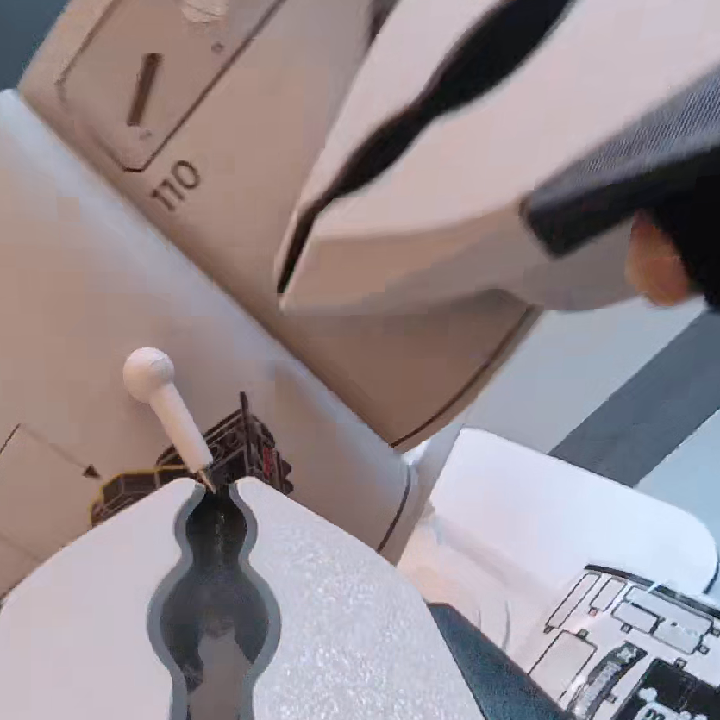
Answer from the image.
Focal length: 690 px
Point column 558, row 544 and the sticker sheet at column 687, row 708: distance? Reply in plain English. The direct distance between point column 558, row 544 and the sticker sheet at column 687, row 708 works out to 92 millimeters.
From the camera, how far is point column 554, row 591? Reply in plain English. Point column 554, row 591 appears at a camera distance of 324 millimeters.
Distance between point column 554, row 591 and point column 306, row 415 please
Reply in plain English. The 3D distance between point column 554, row 591 and point column 306, row 415 comes to 209 millimeters.
